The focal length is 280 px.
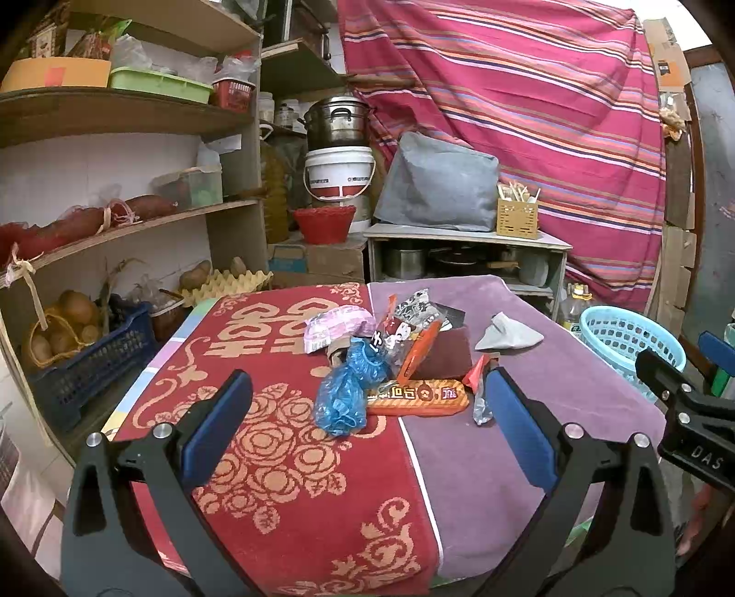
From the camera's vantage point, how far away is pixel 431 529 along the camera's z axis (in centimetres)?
15.5

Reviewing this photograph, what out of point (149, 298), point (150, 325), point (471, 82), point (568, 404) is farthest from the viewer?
point (471, 82)

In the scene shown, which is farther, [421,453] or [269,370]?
[269,370]

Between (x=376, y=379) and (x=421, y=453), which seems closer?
(x=421, y=453)

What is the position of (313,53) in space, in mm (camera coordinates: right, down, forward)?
(-195, -881, 749)

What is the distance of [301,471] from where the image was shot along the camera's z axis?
0.21 m

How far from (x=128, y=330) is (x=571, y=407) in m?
0.75

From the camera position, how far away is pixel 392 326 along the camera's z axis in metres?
0.28

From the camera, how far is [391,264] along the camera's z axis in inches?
43.84

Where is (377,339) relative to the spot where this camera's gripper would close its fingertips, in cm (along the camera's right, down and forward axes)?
(1.1, 1.3, 16.2)

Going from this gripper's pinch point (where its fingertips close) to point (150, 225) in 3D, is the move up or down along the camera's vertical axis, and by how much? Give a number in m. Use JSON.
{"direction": "up", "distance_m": 0.180}

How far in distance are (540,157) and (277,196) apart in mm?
1192

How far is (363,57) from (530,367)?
1498mm

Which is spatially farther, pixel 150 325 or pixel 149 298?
pixel 149 298

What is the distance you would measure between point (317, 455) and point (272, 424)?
6.7 centimetres

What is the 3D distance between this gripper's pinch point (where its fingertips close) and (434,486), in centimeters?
15.5

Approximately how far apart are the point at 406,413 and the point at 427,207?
35.27 inches

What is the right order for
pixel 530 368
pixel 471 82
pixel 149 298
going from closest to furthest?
pixel 530 368, pixel 149 298, pixel 471 82

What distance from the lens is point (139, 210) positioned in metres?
0.47

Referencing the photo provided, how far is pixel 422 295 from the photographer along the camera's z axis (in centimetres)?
41.2

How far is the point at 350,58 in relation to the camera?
1071 mm

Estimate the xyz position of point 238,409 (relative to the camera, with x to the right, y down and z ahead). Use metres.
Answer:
(-0.049, 0.044, 0.093)

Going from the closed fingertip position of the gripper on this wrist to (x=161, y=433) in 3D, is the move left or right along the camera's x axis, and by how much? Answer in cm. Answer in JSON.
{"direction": "left", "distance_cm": 6.1}

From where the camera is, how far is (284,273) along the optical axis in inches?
38.23

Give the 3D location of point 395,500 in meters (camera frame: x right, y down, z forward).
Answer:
(0.023, 0.169, 0.184)

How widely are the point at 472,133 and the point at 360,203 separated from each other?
61.8cm

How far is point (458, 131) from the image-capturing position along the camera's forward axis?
1107mm
